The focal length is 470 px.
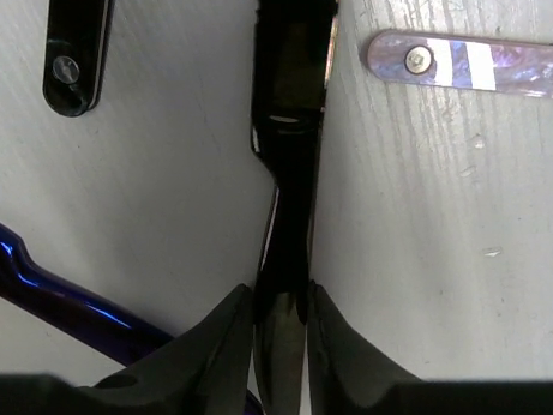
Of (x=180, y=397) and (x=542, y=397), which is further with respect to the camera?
(x=180, y=397)

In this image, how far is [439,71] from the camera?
0.370 feet

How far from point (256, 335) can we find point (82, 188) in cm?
6.9

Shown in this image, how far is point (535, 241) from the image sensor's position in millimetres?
134

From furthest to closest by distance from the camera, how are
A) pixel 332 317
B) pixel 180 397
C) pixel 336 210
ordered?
pixel 336 210 > pixel 332 317 > pixel 180 397

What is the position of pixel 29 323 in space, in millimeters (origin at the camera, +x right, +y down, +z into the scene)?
(-84, 39, 160)

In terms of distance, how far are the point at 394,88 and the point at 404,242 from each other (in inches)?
1.77

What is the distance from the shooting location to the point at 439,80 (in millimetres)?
114

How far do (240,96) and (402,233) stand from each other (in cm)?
6.0

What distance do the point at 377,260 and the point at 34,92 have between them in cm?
10.6

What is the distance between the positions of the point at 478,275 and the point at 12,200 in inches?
5.57

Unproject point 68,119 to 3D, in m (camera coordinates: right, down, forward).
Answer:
(-0.056, -0.023, 0.130)

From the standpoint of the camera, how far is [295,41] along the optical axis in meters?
0.114

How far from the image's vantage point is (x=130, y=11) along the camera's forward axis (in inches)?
4.65

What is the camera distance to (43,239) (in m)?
0.146

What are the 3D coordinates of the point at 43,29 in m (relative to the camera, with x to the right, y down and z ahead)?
(-0.057, -0.044, 0.121)

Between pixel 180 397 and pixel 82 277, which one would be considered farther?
pixel 82 277

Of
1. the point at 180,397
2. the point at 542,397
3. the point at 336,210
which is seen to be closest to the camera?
the point at 542,397

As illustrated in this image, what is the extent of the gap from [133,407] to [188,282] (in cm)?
9.7

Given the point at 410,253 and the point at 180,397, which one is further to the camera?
the point at 410,253

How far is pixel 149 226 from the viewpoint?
142 mm

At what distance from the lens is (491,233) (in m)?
0.134

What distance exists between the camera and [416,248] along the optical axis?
0.138m
